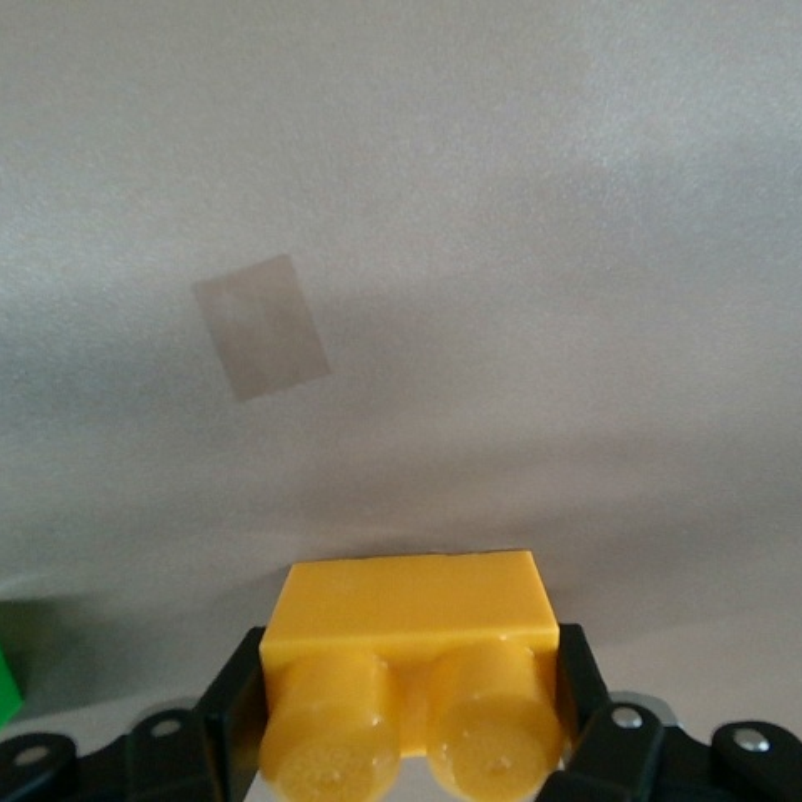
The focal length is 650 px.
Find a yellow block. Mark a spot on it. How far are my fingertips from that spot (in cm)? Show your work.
Where the fingertips would meet: at (417, 653), depth ≈ 16.4 cm
Yellow block: at (395, 655), depth ≈ 13.5 cm
Ahead = object depth − fingertip depth = 13.5 − 16.4 = -2.9 cm
Right of the fingertips ≈ -0.3 cm
Down from the fingertips ≈ -1.1 cm
Distance = √(ahead² + right² + down²) = √((-2.9)² + (-0.3)² + (-1.1)²) = 3.1 cm
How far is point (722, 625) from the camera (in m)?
0.183
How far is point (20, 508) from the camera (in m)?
0.160
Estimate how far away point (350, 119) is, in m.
0.148
